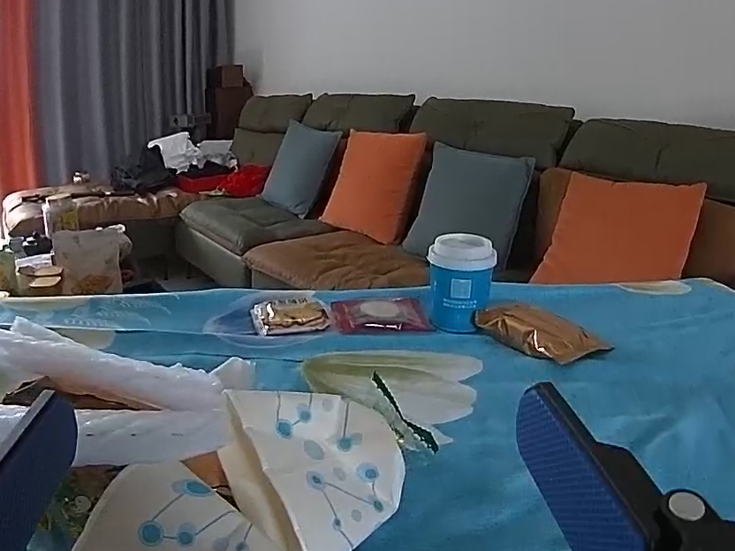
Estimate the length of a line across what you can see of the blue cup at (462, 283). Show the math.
Actual size ~ 5.2 cm
Endpoints: (429, 283), (490, 283)
Apparent size = 490 - 429 = 61 px
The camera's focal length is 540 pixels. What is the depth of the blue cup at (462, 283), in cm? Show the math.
Distance = focal length * actual size / apparent size = 540 * 5.2 / 61 = 46.0 cm
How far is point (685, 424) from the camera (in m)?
0.275
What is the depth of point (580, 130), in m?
1.519
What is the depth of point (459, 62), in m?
2.123
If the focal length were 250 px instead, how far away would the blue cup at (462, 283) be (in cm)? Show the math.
Distance = focal length * actual size / apparent size = 250 * 5.2 / 61 = 21.3 cm
